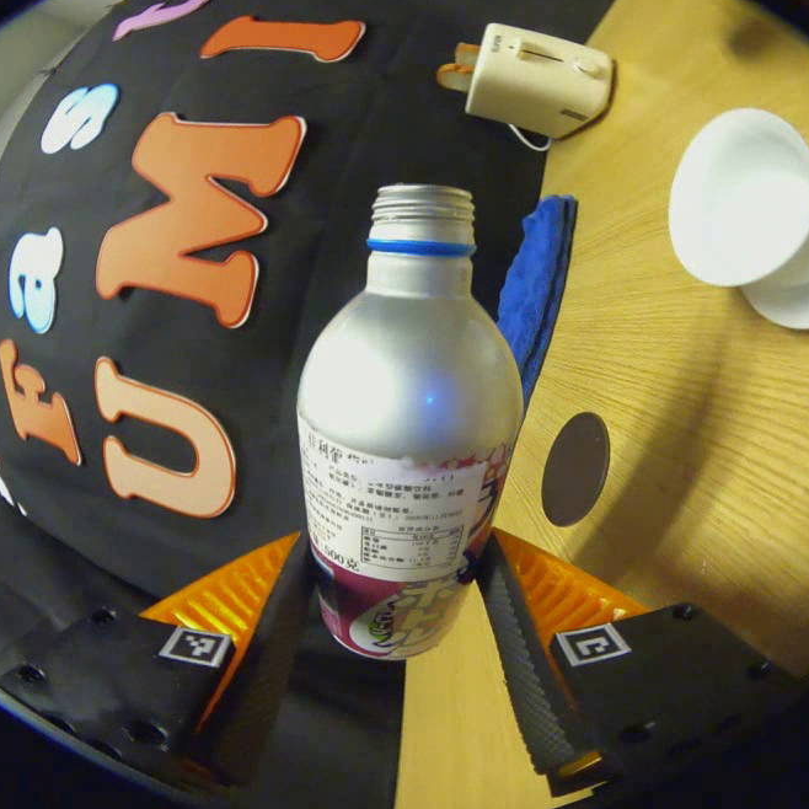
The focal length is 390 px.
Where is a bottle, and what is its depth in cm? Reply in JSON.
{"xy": [412, 395], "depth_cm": 8.2}
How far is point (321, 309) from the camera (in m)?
0.50
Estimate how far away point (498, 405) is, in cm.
8.8
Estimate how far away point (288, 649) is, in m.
0.08
